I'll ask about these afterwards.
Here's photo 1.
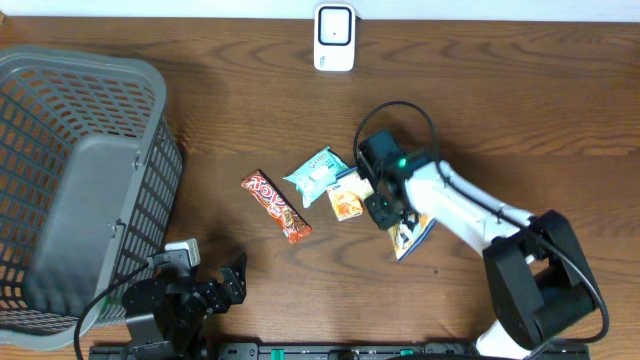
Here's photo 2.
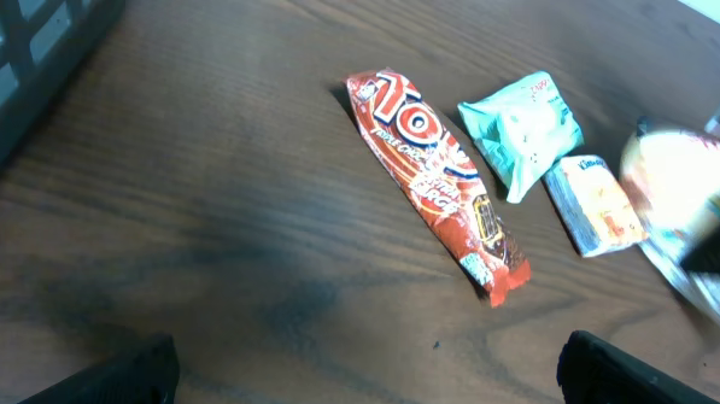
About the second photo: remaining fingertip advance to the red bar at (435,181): 14.9 cm.
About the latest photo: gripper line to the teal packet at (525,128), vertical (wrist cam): Up by 0.7 cm.
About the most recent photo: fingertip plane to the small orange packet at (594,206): 18.7 cm.
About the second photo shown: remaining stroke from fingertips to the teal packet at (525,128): 21.0 cm.
